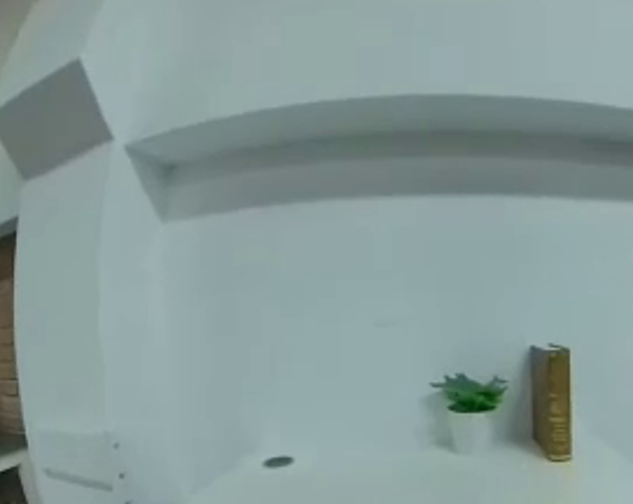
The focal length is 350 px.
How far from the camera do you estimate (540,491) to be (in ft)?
1.247

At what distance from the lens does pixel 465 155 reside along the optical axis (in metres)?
0.766

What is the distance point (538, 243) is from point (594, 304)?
192mm

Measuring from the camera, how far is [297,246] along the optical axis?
0.855m

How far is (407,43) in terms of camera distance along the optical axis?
2.297ft

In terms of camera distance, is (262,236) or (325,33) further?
(262,236)

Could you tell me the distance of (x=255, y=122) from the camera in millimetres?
817

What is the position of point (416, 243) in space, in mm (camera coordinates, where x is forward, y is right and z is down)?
(763, 212, -23)

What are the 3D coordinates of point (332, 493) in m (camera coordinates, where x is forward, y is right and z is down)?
(0.525, -0.002, 0.399)

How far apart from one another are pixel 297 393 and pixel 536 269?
1.995 ft

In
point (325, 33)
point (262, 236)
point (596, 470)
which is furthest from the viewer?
point (262, 236)

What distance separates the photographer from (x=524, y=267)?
673mm

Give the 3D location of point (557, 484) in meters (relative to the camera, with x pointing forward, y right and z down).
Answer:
(0.385, 0.357, 0.368)

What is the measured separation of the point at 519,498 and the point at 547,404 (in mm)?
198

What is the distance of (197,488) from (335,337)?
562mm

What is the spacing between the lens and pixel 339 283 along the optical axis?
0.805m

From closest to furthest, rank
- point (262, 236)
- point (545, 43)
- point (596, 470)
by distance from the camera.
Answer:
point (596, 470)
point (545, 43)
point (262, 236)

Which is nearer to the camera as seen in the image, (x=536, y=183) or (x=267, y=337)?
(x=536, y=183)

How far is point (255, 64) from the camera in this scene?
0.805 m

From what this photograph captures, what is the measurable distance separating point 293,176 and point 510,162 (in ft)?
1.645

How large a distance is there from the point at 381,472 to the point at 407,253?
1.512 feet

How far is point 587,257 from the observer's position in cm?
62.6

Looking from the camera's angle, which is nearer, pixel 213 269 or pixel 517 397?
pixel 517 397
